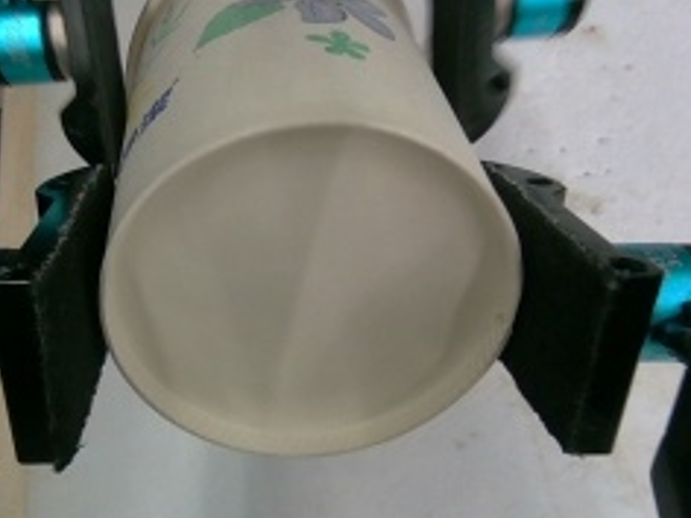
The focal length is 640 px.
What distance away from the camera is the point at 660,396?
19.9 cm

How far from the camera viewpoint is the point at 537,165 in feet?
0.745

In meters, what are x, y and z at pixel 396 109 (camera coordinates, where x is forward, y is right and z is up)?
(0.074, 0.005, 0.017)

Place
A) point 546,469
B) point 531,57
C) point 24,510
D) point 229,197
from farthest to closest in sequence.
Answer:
point 531,57
point 546,469
point 24,510
point 229,197

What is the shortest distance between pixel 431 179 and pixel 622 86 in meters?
0.201

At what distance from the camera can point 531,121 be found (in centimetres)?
23.5

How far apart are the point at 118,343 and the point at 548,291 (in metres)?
0.055

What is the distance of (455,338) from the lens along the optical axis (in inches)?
3.35

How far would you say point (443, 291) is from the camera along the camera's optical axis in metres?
0.081

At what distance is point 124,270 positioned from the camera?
73mm

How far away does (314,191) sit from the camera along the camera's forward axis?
0.072 metres

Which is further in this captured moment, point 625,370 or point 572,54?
point 572,54

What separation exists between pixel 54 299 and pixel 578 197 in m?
0.190

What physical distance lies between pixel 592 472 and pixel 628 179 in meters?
0.099

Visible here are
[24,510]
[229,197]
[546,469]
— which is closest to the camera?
[229,197]

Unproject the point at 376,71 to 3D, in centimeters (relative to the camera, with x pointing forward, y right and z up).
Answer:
(7.9, 0.3, 2.3)

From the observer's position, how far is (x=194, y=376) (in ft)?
0.268

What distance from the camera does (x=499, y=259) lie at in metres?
0.080

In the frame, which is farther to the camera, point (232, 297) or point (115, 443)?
point (115, 443)

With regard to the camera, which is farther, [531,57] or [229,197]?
[531,57]

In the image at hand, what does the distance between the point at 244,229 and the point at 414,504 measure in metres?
0.128

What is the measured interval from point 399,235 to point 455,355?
2.0 centimetres

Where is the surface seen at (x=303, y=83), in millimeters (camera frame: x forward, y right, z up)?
(73, -5, 20)
